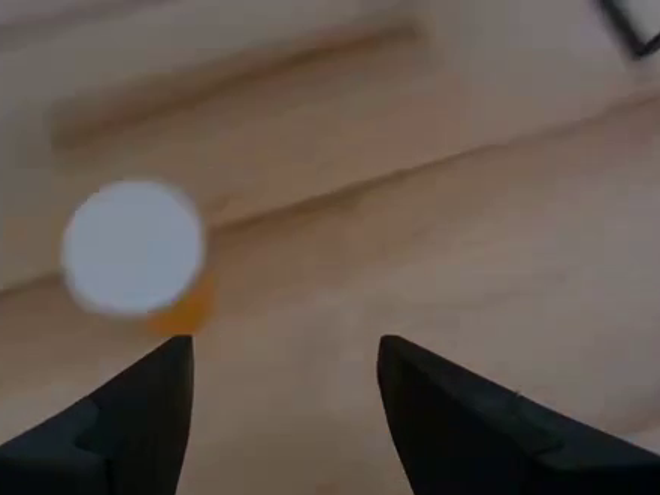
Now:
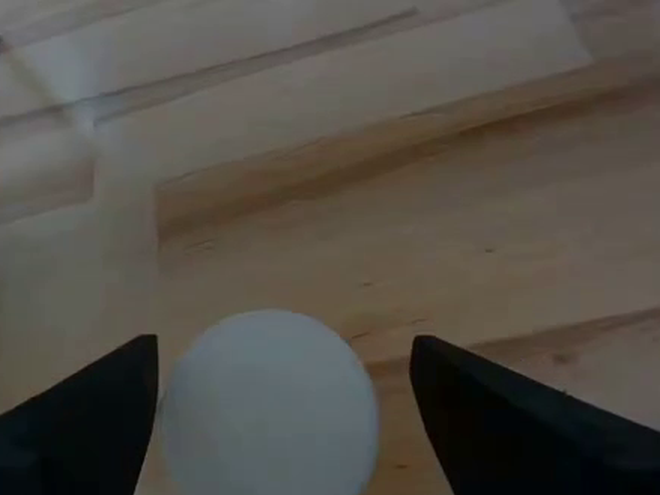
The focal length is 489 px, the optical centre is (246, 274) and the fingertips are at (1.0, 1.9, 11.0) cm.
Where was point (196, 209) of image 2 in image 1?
[80, 128]
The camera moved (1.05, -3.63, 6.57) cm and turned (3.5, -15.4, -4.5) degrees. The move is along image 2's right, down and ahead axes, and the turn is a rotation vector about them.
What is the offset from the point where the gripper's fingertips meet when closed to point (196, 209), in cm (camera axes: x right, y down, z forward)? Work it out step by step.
In image 1: (80, 128)
Lens distortion: small
Corrected for the turn = (80, 128) rotated by (-3.5, 15.4, 4.5) degrees = (229, 160)
Disparity in y = 160 - 209 = -49 px
Pixels from centre = 160 - 274 = -114 px
Depth = (focal length * move down - pixels from centre * move ahead) / disparity = (489 * (-3.63) - (-114) * 6.57) / (-49) = (-1775.07 - (-748.98)) / (-49) = -1026.09 / (-49) = 20.9 cm
Right of the camera = (x - centre x) * depth / focal length = (196 - 246) * 20.9 / 489 = -2.1 cm
Down from the camera = (y - centre y) * depth / focal length = (209 - 274) * 20.9 / 489 = -2.8 cm
From the fingertips = (right, down, depth) - fingertips = (-2.1, -2.8, 20.9) - (1.0, 1.9, 11.0) = (-3.1, -4.7, 9.9) cm
Between the fingers? no
